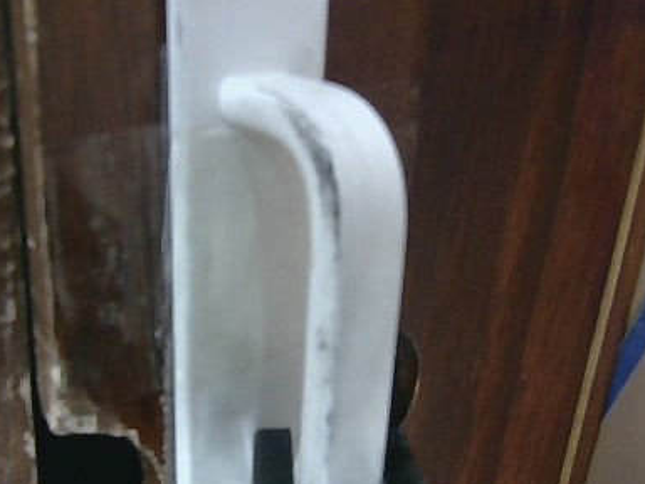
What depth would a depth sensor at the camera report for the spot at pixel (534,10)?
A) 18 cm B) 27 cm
A
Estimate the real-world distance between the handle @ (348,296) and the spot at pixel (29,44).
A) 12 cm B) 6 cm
B
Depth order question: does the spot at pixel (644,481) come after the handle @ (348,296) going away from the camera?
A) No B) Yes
B
